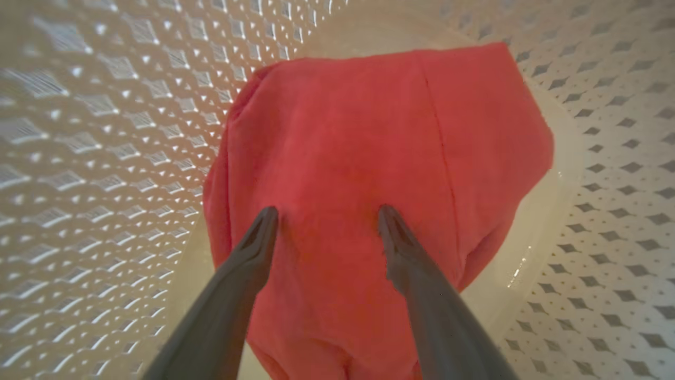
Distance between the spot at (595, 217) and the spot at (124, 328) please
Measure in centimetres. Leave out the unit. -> 24.7
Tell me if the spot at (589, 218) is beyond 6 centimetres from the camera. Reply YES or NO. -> YES
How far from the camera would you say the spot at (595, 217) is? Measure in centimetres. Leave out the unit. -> 13.0
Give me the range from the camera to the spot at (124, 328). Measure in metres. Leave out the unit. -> 0.123
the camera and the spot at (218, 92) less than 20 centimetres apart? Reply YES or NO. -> YES
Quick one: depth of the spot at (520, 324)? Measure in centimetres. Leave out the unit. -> 14.3
